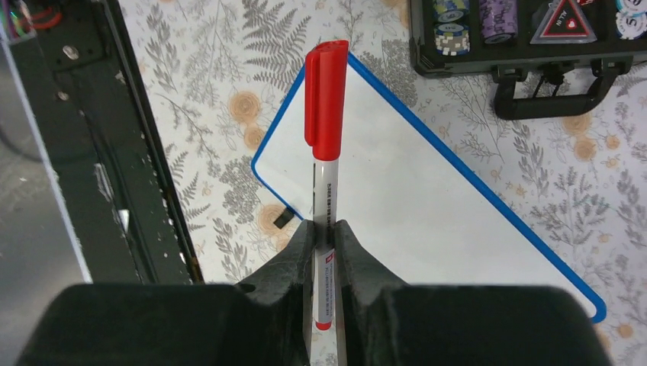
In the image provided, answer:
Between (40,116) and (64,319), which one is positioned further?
(40,116)

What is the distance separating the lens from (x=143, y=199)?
1.363 feet

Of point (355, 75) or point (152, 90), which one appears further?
point (152, 90)

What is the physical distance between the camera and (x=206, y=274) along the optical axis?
422 millimetres

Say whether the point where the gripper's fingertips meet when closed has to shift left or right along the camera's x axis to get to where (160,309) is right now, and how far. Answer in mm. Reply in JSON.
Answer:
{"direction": "left", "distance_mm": 16}

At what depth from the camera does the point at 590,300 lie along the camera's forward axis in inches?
9.49

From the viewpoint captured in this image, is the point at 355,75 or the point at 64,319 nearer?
the point at 64,319

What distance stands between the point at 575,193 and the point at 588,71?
0.154 meters

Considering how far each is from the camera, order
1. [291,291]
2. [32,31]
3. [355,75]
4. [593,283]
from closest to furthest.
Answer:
[291,291] < [355,75] < [32,31] < [593,283]

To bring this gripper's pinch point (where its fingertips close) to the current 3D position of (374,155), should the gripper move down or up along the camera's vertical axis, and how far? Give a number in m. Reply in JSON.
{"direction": "up", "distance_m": 0.044}

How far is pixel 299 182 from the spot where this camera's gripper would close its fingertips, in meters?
0.223

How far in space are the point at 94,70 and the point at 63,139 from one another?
9.5 centimetres

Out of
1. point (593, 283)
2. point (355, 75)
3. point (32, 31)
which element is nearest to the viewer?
point (355, 75)

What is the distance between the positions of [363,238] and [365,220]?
28 millimetres

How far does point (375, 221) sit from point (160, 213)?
0.272 metres

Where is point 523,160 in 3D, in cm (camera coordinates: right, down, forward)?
(25.5, -3.4, 42.5)

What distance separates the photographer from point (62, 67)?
0.402 meters

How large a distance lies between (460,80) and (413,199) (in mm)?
223

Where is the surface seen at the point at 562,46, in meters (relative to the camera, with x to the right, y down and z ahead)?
(0.269, -0.159, 0.371)

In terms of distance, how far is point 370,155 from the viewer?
27.6 cm

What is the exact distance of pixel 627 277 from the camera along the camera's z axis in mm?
434

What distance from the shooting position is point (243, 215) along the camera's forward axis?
0.420 meters

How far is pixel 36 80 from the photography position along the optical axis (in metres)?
0.405

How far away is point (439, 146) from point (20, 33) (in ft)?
1.680

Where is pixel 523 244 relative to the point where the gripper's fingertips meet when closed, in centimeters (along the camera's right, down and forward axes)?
(14.7, 2.4, 9.3)

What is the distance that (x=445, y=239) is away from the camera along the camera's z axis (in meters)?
0.292

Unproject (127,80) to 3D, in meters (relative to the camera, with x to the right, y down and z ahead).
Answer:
(-0.250, -0.134, 0.411)
